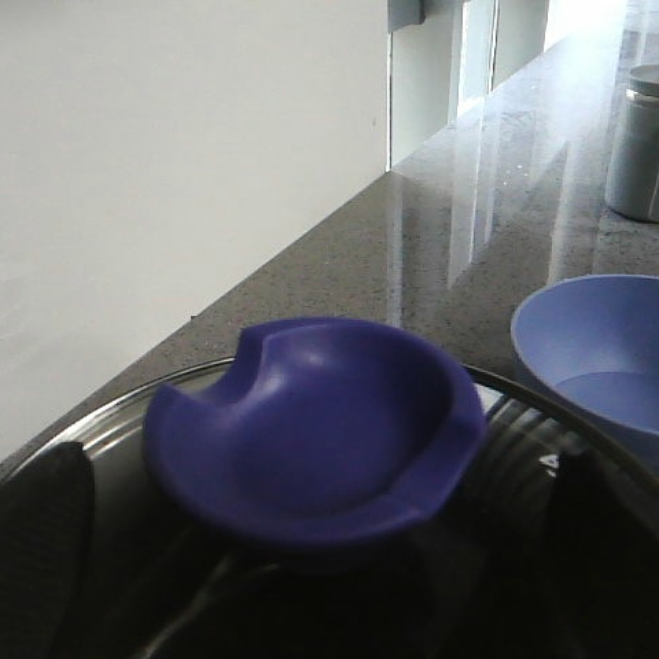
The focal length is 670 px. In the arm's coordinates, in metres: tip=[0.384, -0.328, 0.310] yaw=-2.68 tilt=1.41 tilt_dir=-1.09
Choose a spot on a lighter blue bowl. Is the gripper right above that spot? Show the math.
Lighter blue bowl: pixel (656, 357)
Spot straight below the gripper: (324, 502)
Error right in the image ≈ 0.194 m
Error up in the image ≈ 0.263 m
Image right, in the arm's axes = (cos(yaw), sin(yaw)) = (cos(-2.68), sin(-2.68)) = (-0.895, -0.445)
Image up, in the arm's axes = (-sin(yaw), cos(yaw)) = (0.445, -0.895)
Move = error right × image right + error up × image up = 0.194 × (-0.895, -0.445) + 0.263 × (0.445, -0.895) = (-0.057, -0.322) m
Goal = tip + move = (0.384, -0.328) + (-0.057, -0.322) = (0.327, -0.650) m
Length of the move = √((-0.057)² + (-0.322)²) = 0.327 m
Lined up (within 0.02 m)? 0.327 ≥ 0.02, so no
